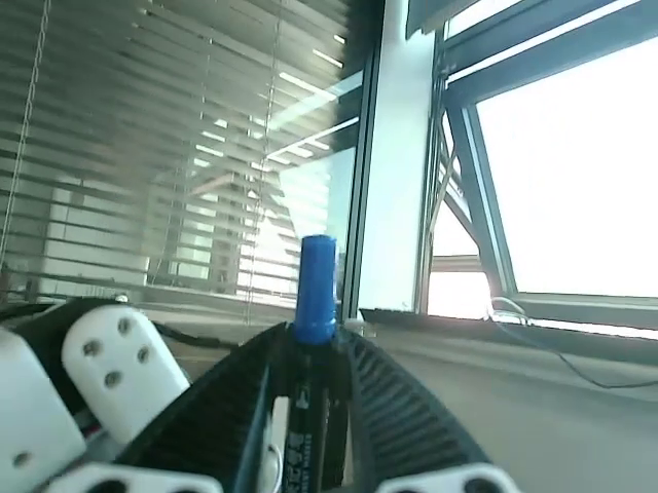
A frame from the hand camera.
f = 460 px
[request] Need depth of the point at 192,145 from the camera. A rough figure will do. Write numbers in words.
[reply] seventy-three centimetres
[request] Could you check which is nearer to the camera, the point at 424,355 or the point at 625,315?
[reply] the point at 424,355
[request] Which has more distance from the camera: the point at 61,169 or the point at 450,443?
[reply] the point at 61,169
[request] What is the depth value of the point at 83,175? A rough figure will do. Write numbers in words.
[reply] sixty-four centimetres
